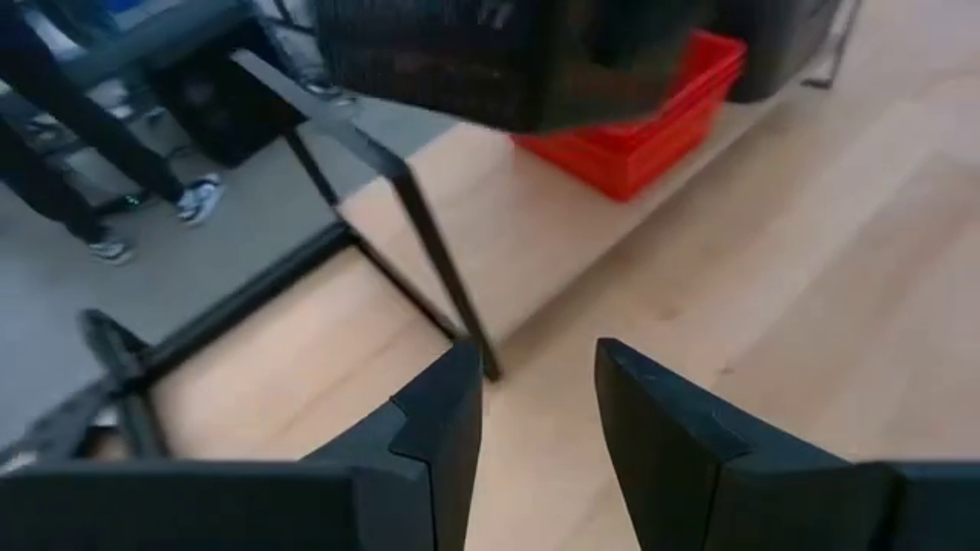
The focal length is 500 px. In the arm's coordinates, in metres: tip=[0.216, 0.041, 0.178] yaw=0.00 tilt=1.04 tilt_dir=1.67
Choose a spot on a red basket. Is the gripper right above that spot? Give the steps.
Red basket: at (617, 155)
Spot straight below the gripper: (581, 549)
Error right in the image ~ 0.051 m
Error up in the image ~ 0.209 m
Image right, in the arm's axes = (cos(yaw), sin(yaw)) = (cos(0.00), sin(0.00)) = (1.000, 0.000)
Image up, in the arm's axes = (-sin(yaw), cos(yaw)) = (0.000, 1.000)
Move = error right * image right + error up * image up = 0.051 * (1.000, 0.000) + 0.209 * (0.000, 1.000) = (0.051, 0.209) m
Target = tip + move = (0.216, 0.041) + (0.051, 0.209) = (0.267, 0.250) m
Length of the move = sqrt(0.051**2 + 0.209**2) = 0.215 m
Lined up (within 0.02 m)? 0.215 >= 0.02, so no
